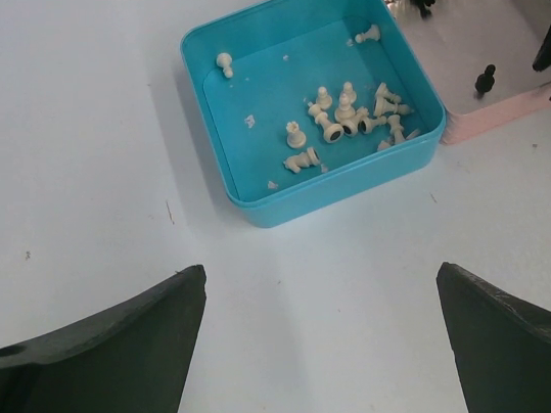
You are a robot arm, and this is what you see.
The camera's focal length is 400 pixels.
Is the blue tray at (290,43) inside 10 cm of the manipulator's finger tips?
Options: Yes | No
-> No
